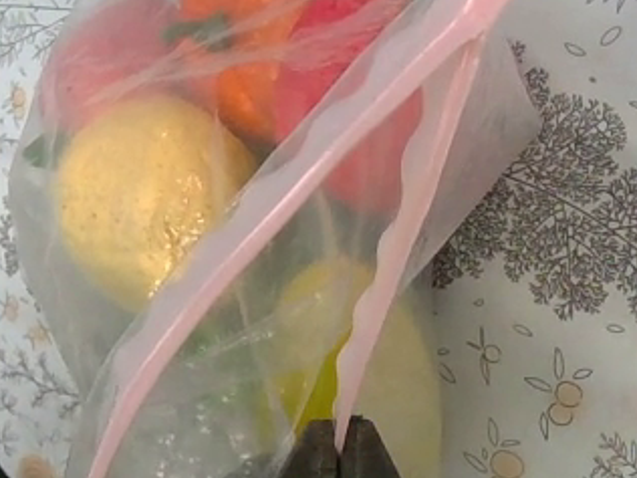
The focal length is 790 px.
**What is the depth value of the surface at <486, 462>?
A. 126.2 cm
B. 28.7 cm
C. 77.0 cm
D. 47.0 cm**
B

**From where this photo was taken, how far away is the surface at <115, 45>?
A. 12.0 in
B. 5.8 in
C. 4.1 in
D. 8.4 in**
A

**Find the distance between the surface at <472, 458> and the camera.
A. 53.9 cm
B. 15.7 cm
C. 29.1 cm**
C

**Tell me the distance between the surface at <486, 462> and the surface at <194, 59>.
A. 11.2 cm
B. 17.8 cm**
B

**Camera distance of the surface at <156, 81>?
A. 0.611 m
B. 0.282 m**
B

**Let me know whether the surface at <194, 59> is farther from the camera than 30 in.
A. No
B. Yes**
A

